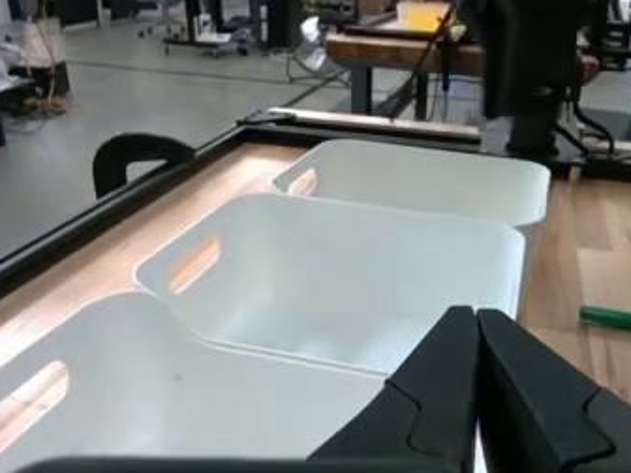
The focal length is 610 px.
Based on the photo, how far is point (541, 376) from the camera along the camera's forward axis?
74mm

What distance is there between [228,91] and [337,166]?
3778mm

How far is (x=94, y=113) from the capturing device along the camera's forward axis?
3964 millimetres

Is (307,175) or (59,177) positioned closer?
(307,175)

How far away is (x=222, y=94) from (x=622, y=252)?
3.784 m

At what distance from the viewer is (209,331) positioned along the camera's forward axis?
0.402 metres

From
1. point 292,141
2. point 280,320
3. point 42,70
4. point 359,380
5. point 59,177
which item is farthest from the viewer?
point 42,70

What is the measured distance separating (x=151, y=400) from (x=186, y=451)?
0.101 feet

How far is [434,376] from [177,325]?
0.248 metres

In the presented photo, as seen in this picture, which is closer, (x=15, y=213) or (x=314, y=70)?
(x=15, y=213)

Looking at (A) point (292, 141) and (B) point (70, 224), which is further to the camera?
(A) point (292, 141)

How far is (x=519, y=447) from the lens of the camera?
0.075 meters

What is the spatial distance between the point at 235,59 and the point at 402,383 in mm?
4632

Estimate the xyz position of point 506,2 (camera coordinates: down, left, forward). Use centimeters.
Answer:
(-13.4, -10.8, 33.3)

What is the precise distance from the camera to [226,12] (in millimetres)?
4743

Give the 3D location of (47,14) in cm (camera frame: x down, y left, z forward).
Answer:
(-139.6, 164.1, 415.5)

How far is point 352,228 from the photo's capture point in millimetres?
409

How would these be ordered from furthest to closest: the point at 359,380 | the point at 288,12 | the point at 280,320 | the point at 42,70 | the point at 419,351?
the point at 288,12 > the point at 42,70 > the point at 280,320 > the point at 359,380 > the point at 419,351

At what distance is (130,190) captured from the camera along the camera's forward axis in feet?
2.008

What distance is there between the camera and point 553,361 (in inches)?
3.05

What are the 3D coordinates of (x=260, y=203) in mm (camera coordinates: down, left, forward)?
(-22, 35, 423)

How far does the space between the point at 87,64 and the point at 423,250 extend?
4.997 meters

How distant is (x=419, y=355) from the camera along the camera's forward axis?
0.271 feet
